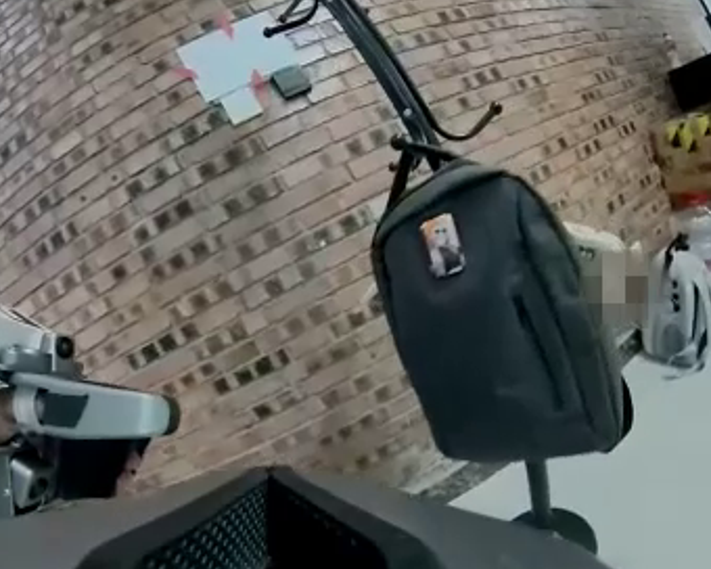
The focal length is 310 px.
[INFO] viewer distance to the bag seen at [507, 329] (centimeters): 38.1
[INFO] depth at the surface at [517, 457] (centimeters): 43.1
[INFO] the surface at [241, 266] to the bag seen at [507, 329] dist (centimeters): 64.7
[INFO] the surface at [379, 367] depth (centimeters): 91.1
